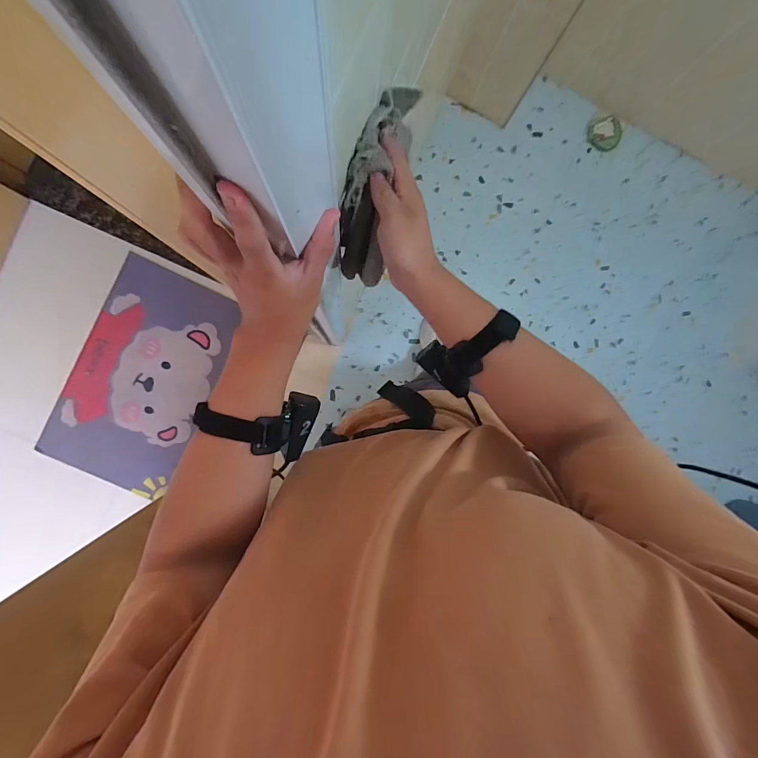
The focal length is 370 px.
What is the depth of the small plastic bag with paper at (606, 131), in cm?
140.5
